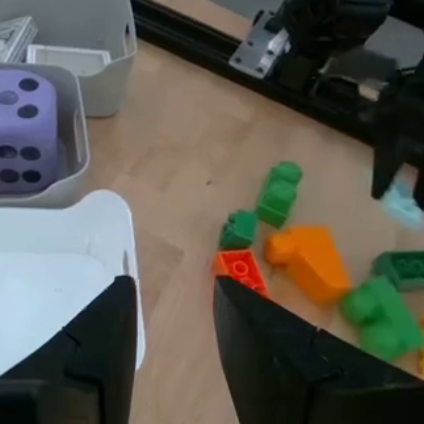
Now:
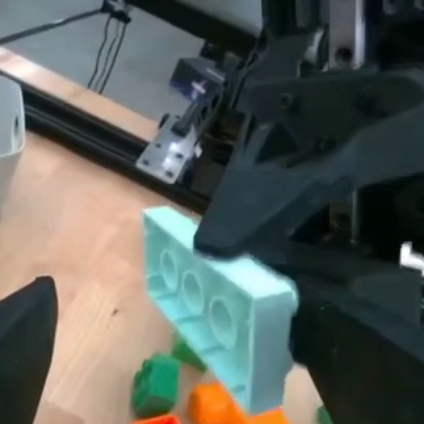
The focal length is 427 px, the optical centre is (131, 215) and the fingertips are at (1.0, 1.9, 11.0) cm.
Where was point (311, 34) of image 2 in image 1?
out of view
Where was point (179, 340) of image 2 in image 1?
[259, 204]
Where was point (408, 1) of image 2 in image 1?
out of view
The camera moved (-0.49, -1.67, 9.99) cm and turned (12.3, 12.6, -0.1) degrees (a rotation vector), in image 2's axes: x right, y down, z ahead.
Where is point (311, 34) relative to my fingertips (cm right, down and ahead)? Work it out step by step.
Match in image 1: out of view, so can't triangulate
Depth ≈ 15.0 cm
Right of the camera = (x - centre x) × depth / focal length = (311 - 131) × 15.0 / 427 = 6.3 cm
Down from the camera = (y - centre y) × depth / focal length = (34 - 215) × 15.0 / 427 = -6.4 cm
From the fingertips = (right, down, depth) - fingertips = (6.3, -6.4, 15.0) - (1.0, 1.9, 11.0) = (5.3, -8.3, 4.0) cm
Is that point where the fingertips would close? no
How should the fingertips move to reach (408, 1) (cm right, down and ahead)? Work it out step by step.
Match in image 1: out of view, so can't triangulate
Depth ≈ 13.5 cm
Right of the camera ≈ 8.9 cm
Down from the camera ≈ -6.9 cm
From the fingertips = (right, down, depth) - fingertips = (8.9, -6.9, 13.5) - (1.0, 1.9, 11.0) = (7.9, -8.8, 2.5) cm
Is that point where the fingertips would close? no
